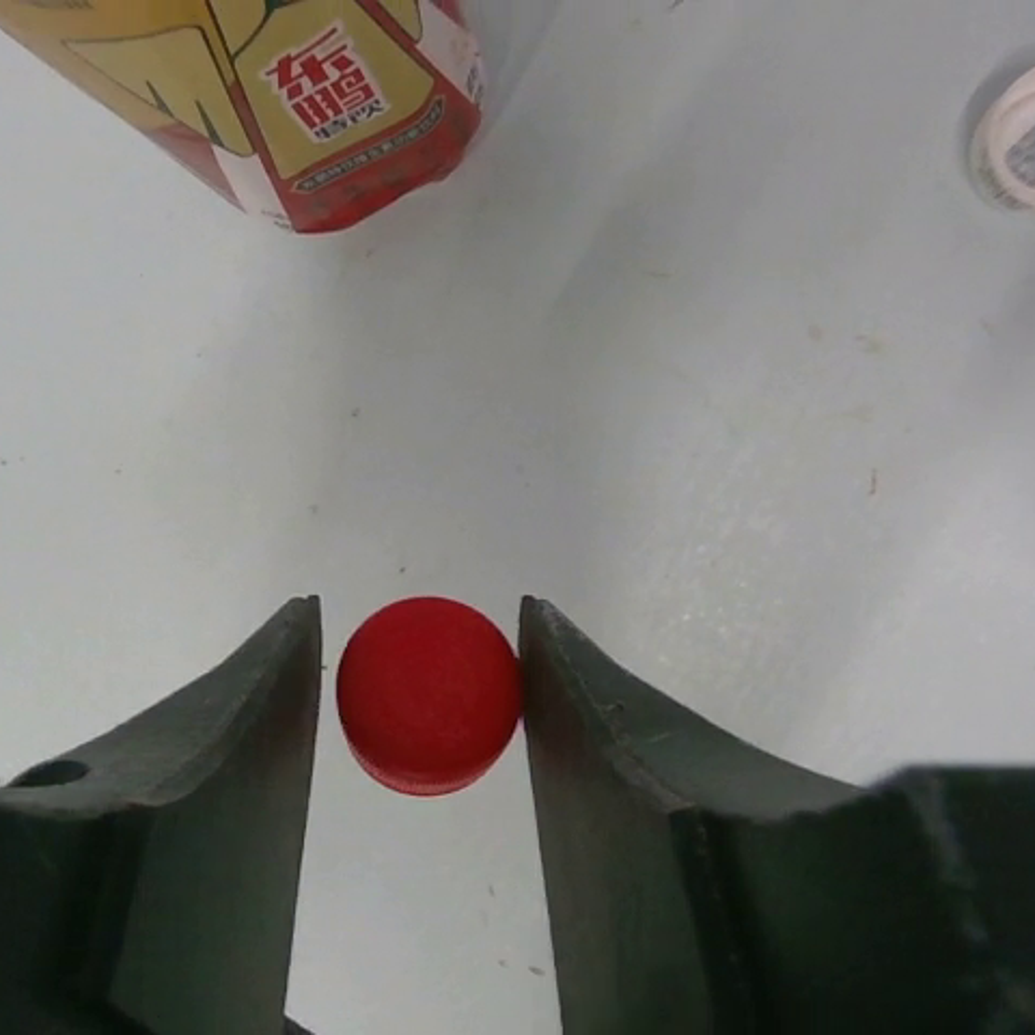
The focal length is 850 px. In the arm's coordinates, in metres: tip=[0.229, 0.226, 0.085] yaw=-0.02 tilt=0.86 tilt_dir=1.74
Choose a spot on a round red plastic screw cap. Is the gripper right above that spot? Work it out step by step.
Round red plastic screw cap: pixel (428, 688)
Spot straight below the gripper: (418, 617)
Error right in the picture ≈ 0.006 m
Error up in the picture ≈ -0.008 m
Picture right, in the arm's axes = (cos(yaw), sin(yaw)) = (cos(-0.02), sin(-0.02)) = (1.000, -0.020)
Picture up, in the arm's axes = (-sin(yaw), cos(yaw)) = (0.020, 1.000)
Move = error right · picture right + error up · picture up = 0.006 · (1.000, -0.020) + (-0.008) · (0.020, 1.000) = (0.006, -0.008) m
Goal = tip + move = (0.229, 0.226) + (0.006, -0.008) = (0.235, 0.218) m
Distance to move = √(0.006² + (-0.008)²) = 0.010 m
Lined up (within 0.02 m)? 0.010 < 0.02, so yes
